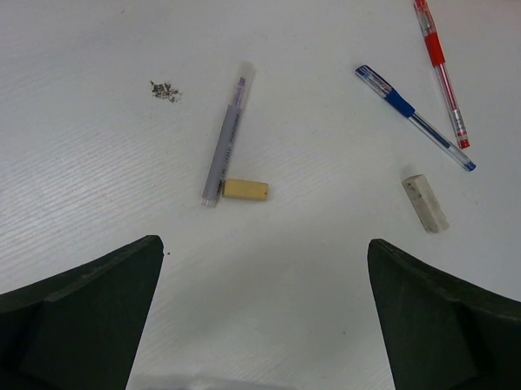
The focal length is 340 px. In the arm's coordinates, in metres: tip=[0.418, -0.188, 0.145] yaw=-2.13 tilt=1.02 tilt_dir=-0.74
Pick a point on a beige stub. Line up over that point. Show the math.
Beige stub: pixel (427, 206)
Spot straight below the gripper: (224, 243)
Offset right in the image: about 0.172 m
Offset up in the image: about 0.032 m
Image right, in the arm's axes = (cos(yaw), sin(yaw)) = (cos(-2.13), sin(-2.13)) = (-0.531, -0.848)
Image up, in the arm's axes = (-sin(yaw), cos(yaw)) = (0.848, -0.531)
Move = offset right * image right + offset up * image up = 0.172 * (-0.531, -0.848) + 0.032 * (0.848, -0.531) = (-0.064, -0.163) m
Goal = tip + move = (0.418, -0.188) + (-0.064, -0.163) = (0.354, -0.351) m
Length of the move = sqrt((-0.064)^2 + (-0.163)^2) = 0.175 m
Lined up before the move (within 0.02 m)? 0.175 >= 0.02, so no
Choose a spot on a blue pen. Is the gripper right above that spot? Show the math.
Blue pen: pixel (370, 77)
Spot straight below the gripper: (224, 243)
Offset right in the image: about 0.123 m
Offset up in the image: about 0.147 m
Image right, in the arm's axes = (cos(yaw), sin(yaw)) = (cos(-2.13), sin(-2.13)) = (-0.531, -0.848)
Image up, in the arm's axes = (-sin(yaw), cos(yaw)) = (0.848, -0.531)
Move = offset right * image right + offset up * image up = 0.123 * (-0.531, -0.848) + 0.147 * (0.848, -0.531) = (0.059, -0.182) m
Goal = tip + move = (0.418, -0.188) + (0.059, -0.182) = (0.477, -0.370) m
Length of the move = sqrt(0.059^2 + (-0.182)^2) = 0.191 m
Lined up (within 0.02 m)? 0.191 >= 0.02, so no
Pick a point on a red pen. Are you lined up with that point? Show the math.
Red pen: pixel (424, 16)
Spot straight below the gripper: (224, 243)
Offset right in the image: about 0.180 m
Offset up in the image: about 0.213 m
Image right, in the arm's axes = (cos(yaw), sin(yaw)) = (cos(-2.13), sin(-2.13)) = (-0.531, -0.848)
Image up, in the arm's axes = (-sin(yaw), cos(yaw)) = (0.848, -0.531)
Move = offset right * image right + offset up * image up = 0.180 * (-0.531, -0.848) + 0.213 * (0.848, -0.531) = (0.085, -0.266) m
Goal = tip + move = (0.418, -0.188) + (0.085, -0.266) = (0.503, -0.454) m
Length of the move = sqrt(0.085^2 + (-0.266)^2) = 0.279 m
Lined up (within 0.02 m)? 0.279 >= 0.02, so no
